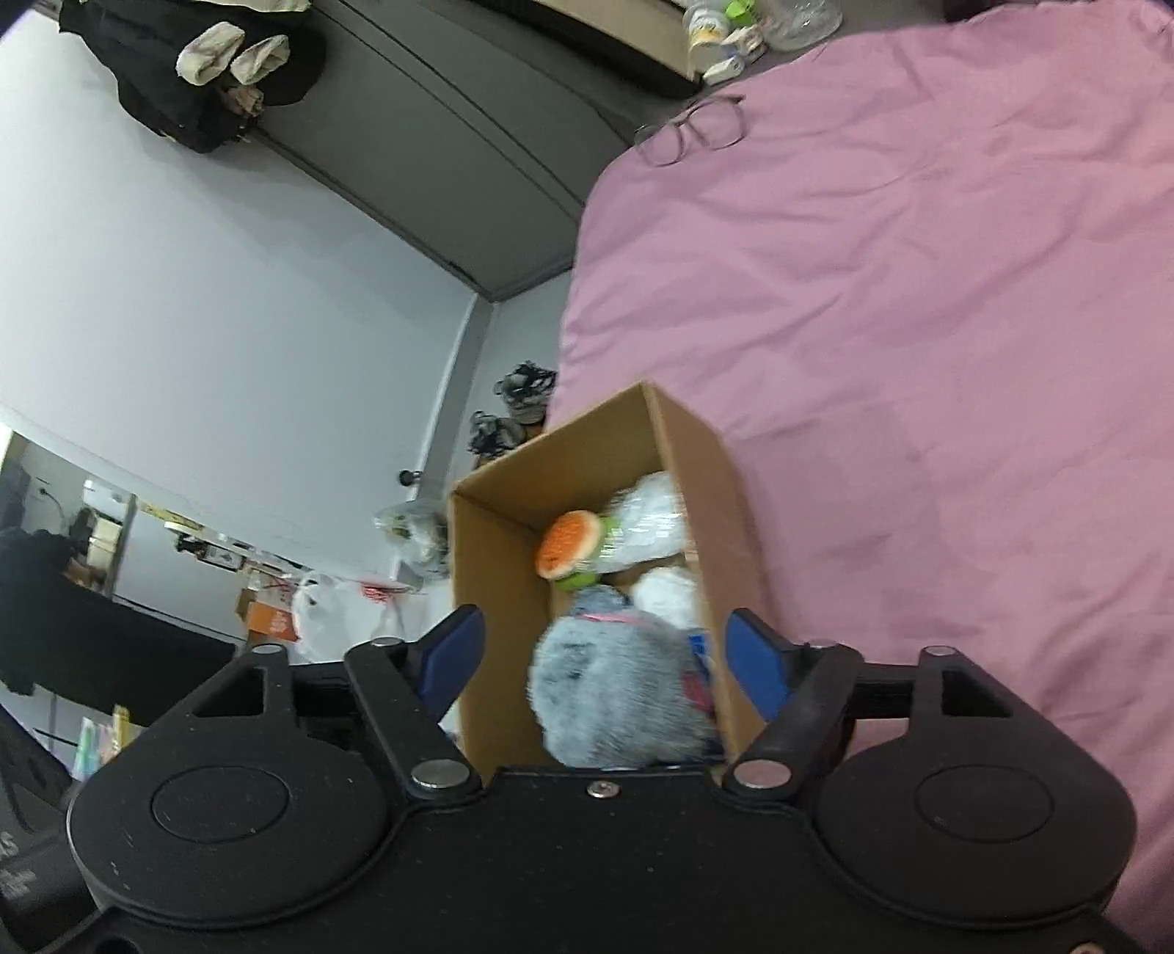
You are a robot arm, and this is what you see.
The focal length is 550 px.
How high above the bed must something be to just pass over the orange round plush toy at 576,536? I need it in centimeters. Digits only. 4.9
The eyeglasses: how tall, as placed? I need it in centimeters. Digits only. 3.1
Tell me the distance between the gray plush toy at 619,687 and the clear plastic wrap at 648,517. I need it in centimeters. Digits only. 11.1
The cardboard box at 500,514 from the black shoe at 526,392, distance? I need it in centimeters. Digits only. 82.6
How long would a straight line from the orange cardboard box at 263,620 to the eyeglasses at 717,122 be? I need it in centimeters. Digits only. 172.8
